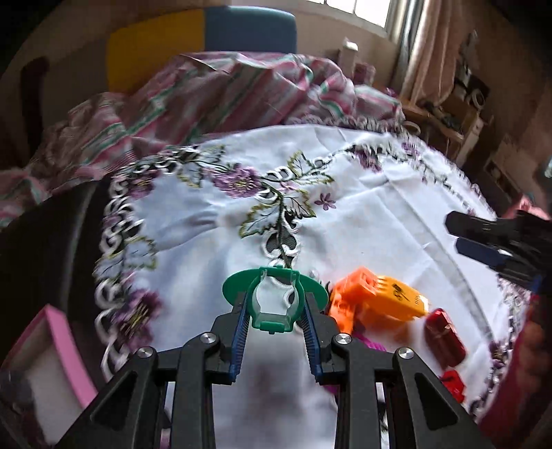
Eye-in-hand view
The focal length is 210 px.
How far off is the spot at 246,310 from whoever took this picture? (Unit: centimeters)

10.4 centimeters

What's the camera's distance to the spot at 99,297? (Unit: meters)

0.153 meters

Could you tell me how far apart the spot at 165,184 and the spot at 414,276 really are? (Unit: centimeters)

33.7 centimeters

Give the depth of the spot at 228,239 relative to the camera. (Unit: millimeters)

211 millimeters

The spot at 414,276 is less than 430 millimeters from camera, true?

yes

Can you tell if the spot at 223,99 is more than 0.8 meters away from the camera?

no

